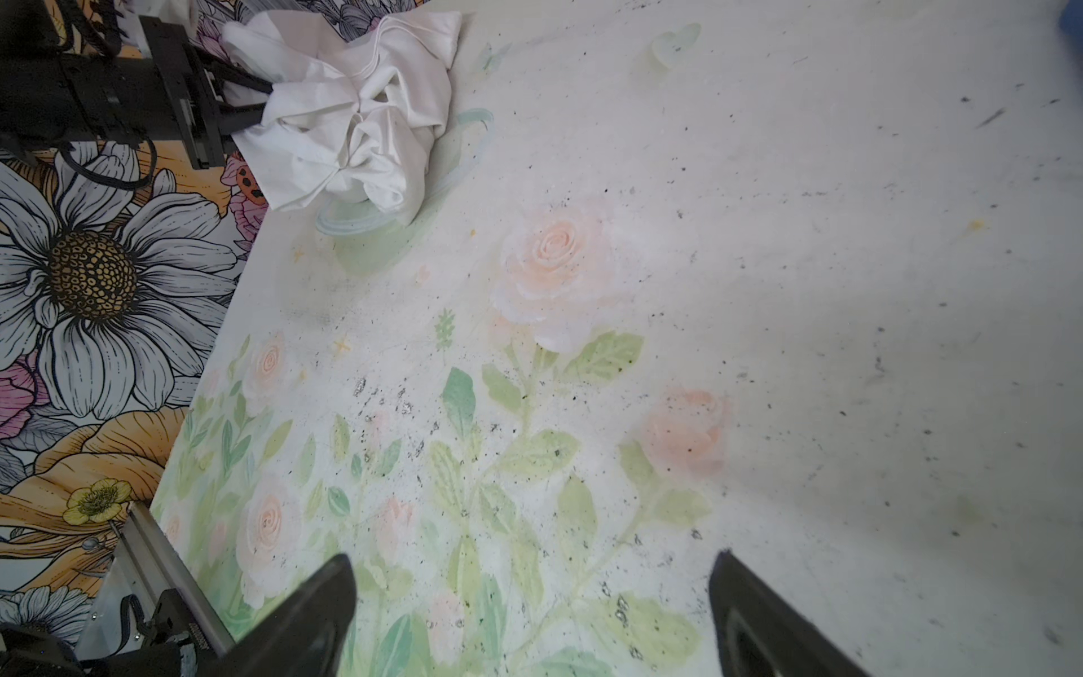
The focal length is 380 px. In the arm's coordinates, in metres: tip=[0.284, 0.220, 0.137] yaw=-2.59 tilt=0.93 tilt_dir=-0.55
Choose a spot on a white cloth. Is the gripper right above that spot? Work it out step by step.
White cloth: pixel (355, 114)
Spot straight below the gripper: (655, 528)
Offset right in the picture ≈ -0.224 m
Offset up in the picture ≈ 0.335 m
Picture right, in the arm's axes = (cos(yaw), sin(yaw)) = (cos(-2.59), sin(-2.59)) = (-0.852, -0.524)
Picture up, in the arm's axes = (-sin(yaw), cos(yaw)) = (0.524, -0.852)
Move = offset right · picture right + offset up · picture up = -0.224 · (-0.852, -0.524) + 0.335 · (0.524, -0.852) = (0.366, -0.168) m
Target = tip + move = (0.284, 0.220) + (0.366, -0.168) = (0.650, 0.052) m
Length of the move = √(0.366² + (-0.168)²) = 0.403 m
Lined up (within 0.02 m)? 0.403 ≥ 0.02, so no
